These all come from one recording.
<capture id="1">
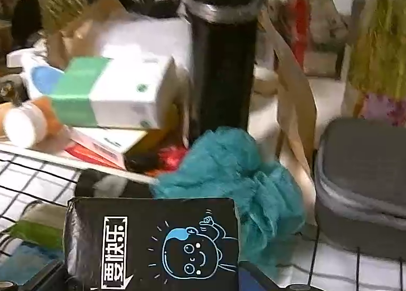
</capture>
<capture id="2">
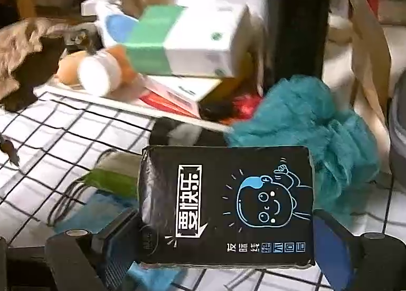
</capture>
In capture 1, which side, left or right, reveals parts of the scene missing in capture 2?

right

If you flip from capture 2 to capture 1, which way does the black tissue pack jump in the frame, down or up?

down

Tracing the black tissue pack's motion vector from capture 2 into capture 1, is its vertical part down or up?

down

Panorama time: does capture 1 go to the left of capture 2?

no

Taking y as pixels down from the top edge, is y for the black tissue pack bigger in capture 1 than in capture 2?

yes

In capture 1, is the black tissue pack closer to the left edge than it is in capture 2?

yes

